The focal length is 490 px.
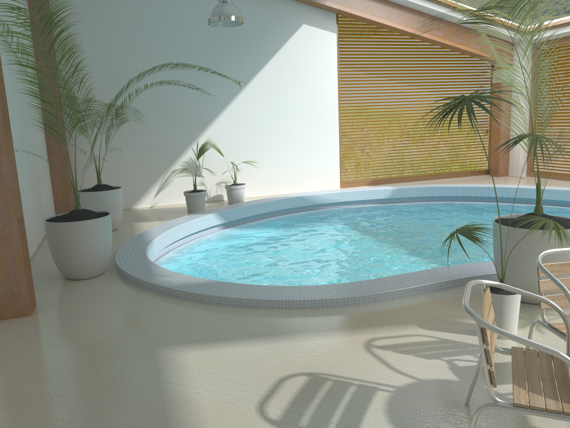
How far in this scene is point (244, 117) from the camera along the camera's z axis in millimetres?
9904

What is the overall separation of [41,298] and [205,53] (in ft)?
20.4

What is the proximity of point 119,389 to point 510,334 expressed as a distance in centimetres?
223

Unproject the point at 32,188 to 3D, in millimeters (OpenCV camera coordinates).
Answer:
(-3435, -351, 6702)

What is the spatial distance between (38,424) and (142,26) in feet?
26.0

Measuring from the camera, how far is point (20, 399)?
2909 mm

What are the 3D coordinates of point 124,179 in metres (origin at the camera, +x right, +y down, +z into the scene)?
(-3.04, -0.65, 9.36)

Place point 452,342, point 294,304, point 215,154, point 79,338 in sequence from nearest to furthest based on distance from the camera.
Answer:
1. point 452,342
2. point 79,338
3. point 294,304
4. point 215,154

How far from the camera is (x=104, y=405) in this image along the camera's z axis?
281 centimetres

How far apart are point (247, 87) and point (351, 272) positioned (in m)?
5.33

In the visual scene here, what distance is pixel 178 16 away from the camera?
9193mm

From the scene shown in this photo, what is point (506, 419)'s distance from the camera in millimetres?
2518

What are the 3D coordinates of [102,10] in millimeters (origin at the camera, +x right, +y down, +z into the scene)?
(-3239, -3614, 8770)

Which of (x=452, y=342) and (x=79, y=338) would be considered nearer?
(x=452, y=342)

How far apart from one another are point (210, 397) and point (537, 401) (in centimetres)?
171

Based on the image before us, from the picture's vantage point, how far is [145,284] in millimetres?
4807

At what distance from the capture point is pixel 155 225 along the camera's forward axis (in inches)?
309

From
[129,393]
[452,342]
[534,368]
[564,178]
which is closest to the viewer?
[534,368]

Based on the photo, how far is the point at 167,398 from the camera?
2852 mm

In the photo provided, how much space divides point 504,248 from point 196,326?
2536 millimetres

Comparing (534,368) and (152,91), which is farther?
(152,91)

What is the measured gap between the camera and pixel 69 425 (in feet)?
8.65

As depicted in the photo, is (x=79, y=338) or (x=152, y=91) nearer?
(x=79, y=338)
